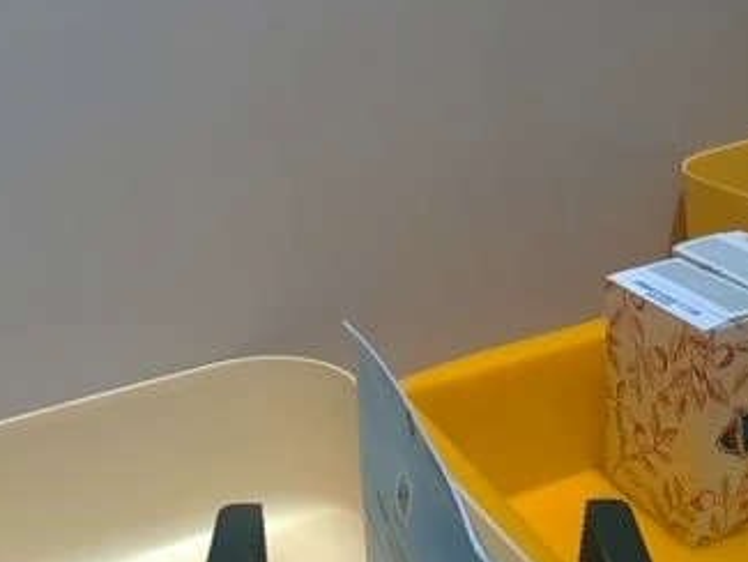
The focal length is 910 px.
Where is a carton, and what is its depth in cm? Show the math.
Pixel: (689, 431)
Edge pixels: (692, 263), (692, 542)
Size in the image = 542 - 263 = 279 px
Physical size ≈ 11.0 cm
Distance from the camera = focal length × physical size / size in the image = 910 × 11.0 / 279 = 35.9 cm
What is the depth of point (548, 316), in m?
0.454
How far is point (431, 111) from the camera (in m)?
0.387
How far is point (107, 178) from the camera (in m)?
0.344
